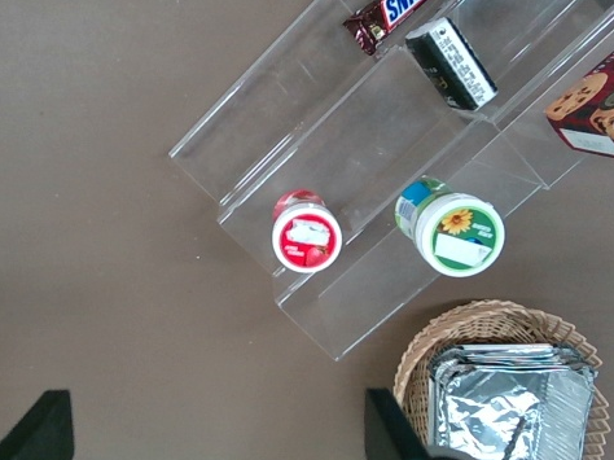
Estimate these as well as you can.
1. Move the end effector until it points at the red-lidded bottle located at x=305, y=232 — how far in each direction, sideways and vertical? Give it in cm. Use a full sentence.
To center the red-lidded bottle located at x=305, y=232 on the tool axis, the gripper moves 5.0 centimeters right and 1.4 centimeters up.
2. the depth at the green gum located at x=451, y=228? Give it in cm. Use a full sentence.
From the lens, the green gum located at x=451, y=228 is about 32.6 centimeters away.
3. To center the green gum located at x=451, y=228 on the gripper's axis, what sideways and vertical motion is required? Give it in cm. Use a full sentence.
Along its own axes, the gripper should go toward the green gum located at x=451, y=228 by 13.9 centimeters right and 2.6 centimeters up.
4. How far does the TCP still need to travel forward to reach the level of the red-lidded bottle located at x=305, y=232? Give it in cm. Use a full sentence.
The axial distance from the jaws to the red-lidded bottle located at x=305, y=232 is 24.1 centimeters.
